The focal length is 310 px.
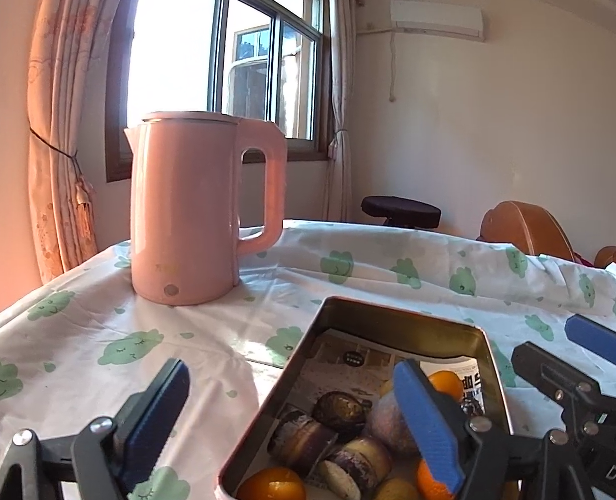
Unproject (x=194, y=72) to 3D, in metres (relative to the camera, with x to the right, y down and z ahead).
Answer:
(-0.506, -0.841, 1.171)

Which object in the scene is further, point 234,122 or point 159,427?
point 234,122

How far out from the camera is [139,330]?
261mm

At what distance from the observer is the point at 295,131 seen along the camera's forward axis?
207.0 centimetres

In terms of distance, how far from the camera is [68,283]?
0.28 m

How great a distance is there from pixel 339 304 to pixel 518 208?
152.3cm

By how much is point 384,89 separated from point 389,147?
53.2cm

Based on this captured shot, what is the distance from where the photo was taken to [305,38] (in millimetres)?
1893

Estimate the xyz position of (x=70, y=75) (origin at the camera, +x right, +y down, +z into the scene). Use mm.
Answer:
(-618, -498, 527)

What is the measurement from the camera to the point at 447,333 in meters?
0.24

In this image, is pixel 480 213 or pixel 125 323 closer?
pixel 125 323

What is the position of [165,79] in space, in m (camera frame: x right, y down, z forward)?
(-0.581, -0.743, 1.043)

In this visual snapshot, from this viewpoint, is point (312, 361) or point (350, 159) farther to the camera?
point (350, 159)

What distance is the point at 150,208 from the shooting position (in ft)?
0.96

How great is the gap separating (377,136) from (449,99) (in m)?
0.72

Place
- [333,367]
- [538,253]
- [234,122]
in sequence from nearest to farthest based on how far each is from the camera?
[333,367], [234,122], [538,253]

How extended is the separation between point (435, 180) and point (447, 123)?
50.7cm

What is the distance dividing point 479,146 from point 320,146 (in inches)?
51.74

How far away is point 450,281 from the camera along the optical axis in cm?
40.4

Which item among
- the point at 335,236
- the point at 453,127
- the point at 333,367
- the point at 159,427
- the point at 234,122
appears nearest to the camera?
the point at 159,427

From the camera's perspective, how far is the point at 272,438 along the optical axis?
5.60 inches

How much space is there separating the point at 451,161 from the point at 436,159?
0.13 metres

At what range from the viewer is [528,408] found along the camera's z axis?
187mm
